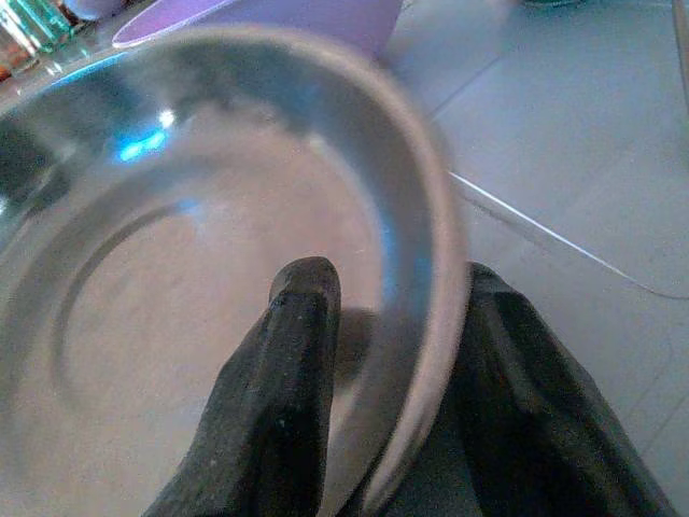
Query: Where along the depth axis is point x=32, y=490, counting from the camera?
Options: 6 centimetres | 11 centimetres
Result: 11 centimetres
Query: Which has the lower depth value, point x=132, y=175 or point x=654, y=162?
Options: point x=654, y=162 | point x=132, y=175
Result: point x=654, y=162
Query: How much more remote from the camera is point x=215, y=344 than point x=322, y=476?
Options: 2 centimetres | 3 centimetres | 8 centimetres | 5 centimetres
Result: 5 centimetres
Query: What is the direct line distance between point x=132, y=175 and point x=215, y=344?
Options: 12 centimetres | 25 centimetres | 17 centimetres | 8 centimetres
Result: 8 centimetres
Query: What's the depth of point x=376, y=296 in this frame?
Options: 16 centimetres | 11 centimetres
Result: 11 centimetres
